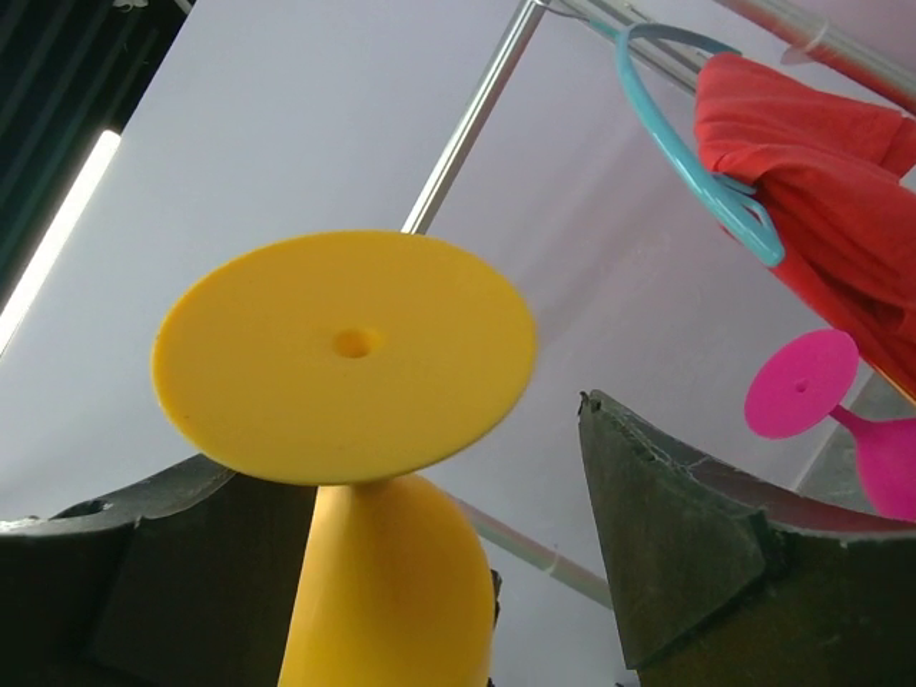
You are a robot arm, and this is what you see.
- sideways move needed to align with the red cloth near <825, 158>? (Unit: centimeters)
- Right: 19.3 centimeters.
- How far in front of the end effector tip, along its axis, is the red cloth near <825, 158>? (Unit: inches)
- 6.9 inches.
